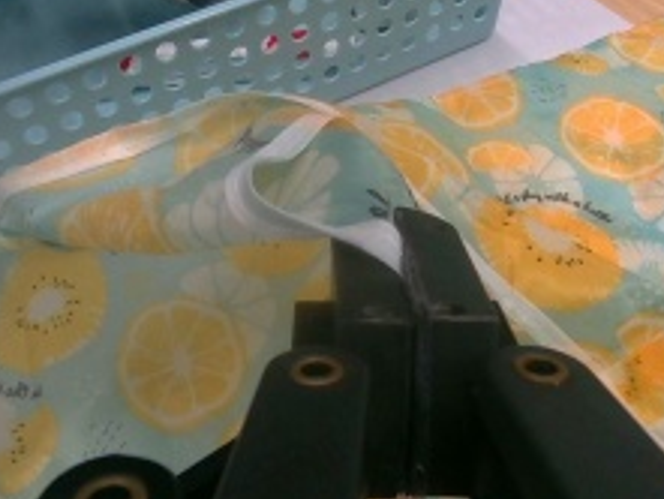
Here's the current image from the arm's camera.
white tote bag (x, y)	no white tote bag in this image
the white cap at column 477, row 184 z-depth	not found
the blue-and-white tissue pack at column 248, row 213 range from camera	blue-and-white tissue pack not visible
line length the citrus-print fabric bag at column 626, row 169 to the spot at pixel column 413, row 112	10.2 cm
